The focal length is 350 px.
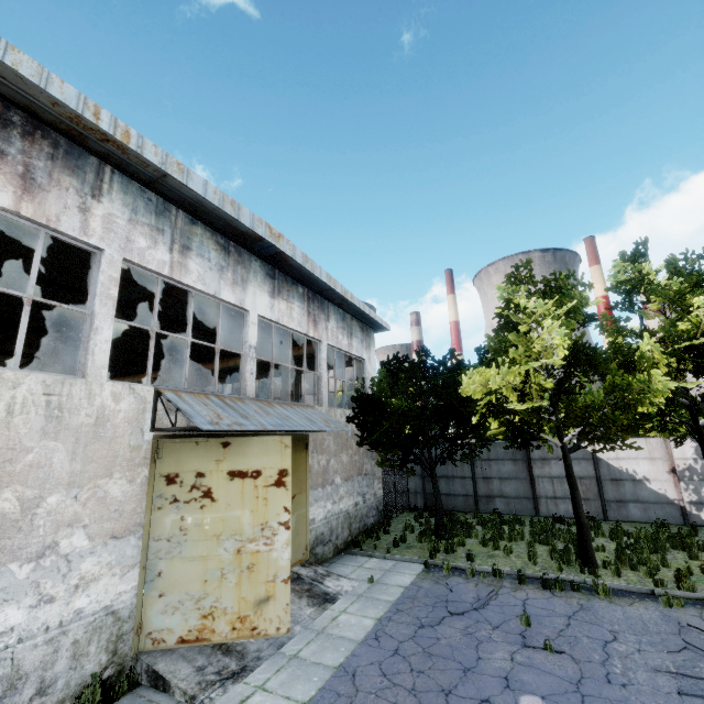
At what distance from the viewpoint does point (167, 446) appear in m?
7.50

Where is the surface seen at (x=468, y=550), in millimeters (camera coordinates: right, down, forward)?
(3928, 6720, 11914)

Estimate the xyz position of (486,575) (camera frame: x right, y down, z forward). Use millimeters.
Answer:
(4079, 6777, 10656)

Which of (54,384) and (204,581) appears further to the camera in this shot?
(204,581)

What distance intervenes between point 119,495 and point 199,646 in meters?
3.43

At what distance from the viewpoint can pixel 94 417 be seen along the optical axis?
650 centimetres

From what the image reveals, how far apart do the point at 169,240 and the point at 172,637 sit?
8375 mm

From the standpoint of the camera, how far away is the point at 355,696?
19.2 ft

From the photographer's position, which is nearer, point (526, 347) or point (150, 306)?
point (526, 347)

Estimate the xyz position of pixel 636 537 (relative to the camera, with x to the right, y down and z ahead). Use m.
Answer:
(10.51, 6.85, 13.01)

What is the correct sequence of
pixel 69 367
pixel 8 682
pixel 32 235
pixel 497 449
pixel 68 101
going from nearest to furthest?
1. pixel 8 682
2. pixel 68 101
3. pixel 32 235
4. pixel 497 449
5. pixel 69 367

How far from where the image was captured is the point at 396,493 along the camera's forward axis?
19344 mm

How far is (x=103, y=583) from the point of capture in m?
6.27

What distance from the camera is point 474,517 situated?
17.7 m

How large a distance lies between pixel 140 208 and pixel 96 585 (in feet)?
24.7

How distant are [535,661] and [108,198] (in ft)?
40.6

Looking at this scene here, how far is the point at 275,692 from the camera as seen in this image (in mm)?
6012

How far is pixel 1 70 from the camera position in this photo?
5.55m

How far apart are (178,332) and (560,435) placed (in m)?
18.3

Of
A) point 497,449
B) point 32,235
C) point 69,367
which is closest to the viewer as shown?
point 32,235

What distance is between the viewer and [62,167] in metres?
6.61

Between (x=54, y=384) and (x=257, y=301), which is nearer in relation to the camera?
(x=54, y=384)

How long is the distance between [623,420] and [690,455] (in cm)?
934
